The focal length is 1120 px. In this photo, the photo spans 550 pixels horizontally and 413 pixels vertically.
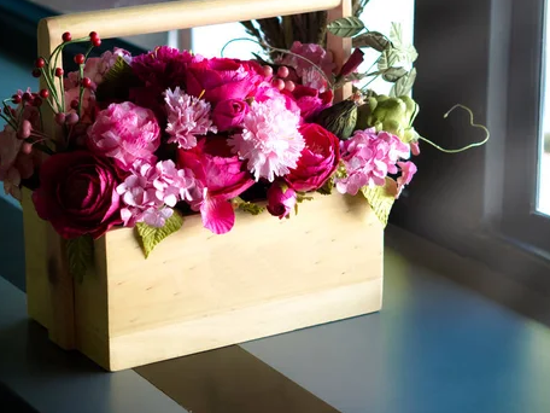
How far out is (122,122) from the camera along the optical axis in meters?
1.19

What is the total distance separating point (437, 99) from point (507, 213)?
0.64 feet

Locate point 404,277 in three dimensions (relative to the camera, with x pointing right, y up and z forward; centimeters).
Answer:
(18, -10, 155)

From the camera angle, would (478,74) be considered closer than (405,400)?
No

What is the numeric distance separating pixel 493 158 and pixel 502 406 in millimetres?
439

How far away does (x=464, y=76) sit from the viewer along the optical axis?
5.09ft

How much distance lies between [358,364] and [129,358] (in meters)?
0.27

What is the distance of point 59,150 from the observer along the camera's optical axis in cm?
124

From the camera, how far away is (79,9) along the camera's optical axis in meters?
2.75

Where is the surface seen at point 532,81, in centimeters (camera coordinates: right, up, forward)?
(34, 17, 149)

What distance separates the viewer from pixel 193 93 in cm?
125

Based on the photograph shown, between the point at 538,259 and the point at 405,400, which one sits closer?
the point at 405,400

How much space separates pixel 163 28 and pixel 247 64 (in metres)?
0.12

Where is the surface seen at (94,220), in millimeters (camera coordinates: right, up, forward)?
(-190, -15, 1183)

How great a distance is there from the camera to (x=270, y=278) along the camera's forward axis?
1.35 m

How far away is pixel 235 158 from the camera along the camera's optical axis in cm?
124

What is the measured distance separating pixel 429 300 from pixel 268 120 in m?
0.40

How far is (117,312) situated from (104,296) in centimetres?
2

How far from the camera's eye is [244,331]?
4.46ft

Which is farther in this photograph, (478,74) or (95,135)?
(478,74)

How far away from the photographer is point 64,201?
119cm
